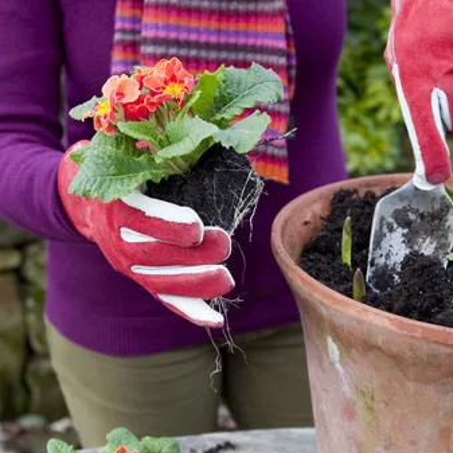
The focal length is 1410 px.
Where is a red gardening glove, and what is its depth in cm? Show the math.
Pixel: (155, 246)
Endpoints: (57, 176), (225, 295)
Span in the image = √((225 − 57)² + (295 − 176)²) = 206 px
Physical span ≈ 16.5 cm
Depth = focal length × physical span ÷ span in the image = 1410 × 16.5 ÷ 206 = 112.9 cm
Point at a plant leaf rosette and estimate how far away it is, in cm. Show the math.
Pixel: (168, 122)
Endpoints: (74, 160), (278, 79)
Span in the image = √((278 − 74)² + (160 − 79)²) = 219 px
Physical span ≈ 16.9 cm
Depth = focal length × physical span ÷ span in the image = 1410 × 16.9 ÷ 219 = 108.8 cm
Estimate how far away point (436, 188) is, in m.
1.217
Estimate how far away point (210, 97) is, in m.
1.114
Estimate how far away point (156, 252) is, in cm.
112.5
